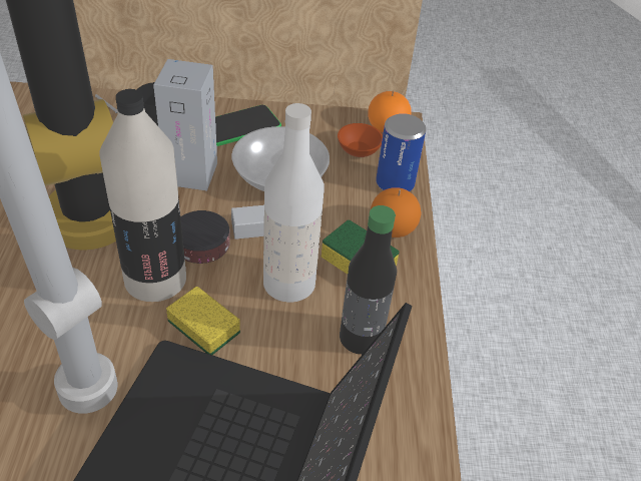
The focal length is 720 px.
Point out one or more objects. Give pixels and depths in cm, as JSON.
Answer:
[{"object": "bottle", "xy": [370, 284], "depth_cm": 87.3}, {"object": "box", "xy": [188, 119], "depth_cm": 108.4}, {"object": "bowl", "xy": [360, 139], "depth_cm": 129.4}, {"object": "sponge", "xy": [203, 321], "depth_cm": 95.8}]

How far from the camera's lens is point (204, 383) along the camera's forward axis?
91.1 cm

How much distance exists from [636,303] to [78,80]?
6.499ft

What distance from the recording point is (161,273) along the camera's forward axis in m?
0.98

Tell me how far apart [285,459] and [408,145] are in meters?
0.52

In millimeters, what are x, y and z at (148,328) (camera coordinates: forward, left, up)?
(980, 233, -119)

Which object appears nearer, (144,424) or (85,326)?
(85,326)

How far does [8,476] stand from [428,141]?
2.29 metres

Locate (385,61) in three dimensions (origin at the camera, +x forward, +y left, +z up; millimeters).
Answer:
(1664, -148, 411)

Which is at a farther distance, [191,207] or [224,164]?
[224,164]

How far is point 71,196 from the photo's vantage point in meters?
1.03

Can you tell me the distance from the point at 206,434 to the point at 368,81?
3.495ft

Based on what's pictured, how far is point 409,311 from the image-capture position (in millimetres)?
749

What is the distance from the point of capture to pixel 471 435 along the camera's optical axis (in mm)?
1960

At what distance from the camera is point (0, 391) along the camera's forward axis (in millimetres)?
898

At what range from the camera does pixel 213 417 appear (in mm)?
877

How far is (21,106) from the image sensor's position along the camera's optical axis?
1.31 metres

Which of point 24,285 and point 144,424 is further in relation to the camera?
point 24,285
